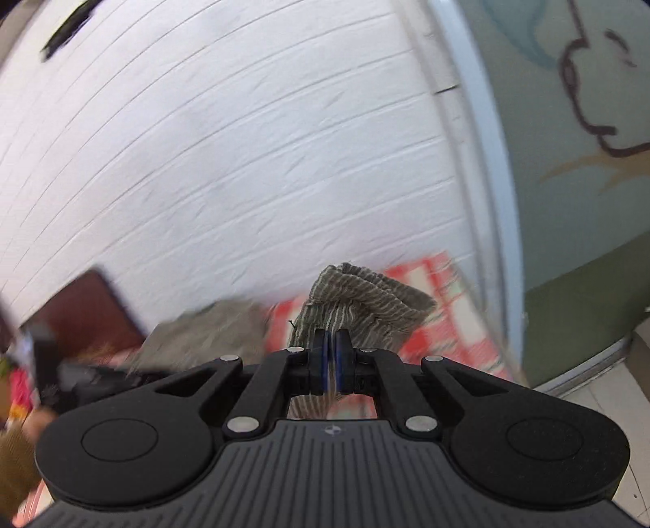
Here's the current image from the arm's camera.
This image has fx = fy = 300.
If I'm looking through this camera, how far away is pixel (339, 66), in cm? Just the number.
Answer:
40.3
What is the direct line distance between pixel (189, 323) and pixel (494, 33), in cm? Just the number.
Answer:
77.6
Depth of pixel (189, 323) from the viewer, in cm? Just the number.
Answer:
56.4
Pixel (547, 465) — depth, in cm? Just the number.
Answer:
3.6
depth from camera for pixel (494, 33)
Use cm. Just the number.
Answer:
33.5
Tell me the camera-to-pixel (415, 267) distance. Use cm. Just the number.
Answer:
46.8
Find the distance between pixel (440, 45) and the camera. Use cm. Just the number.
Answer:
35.6
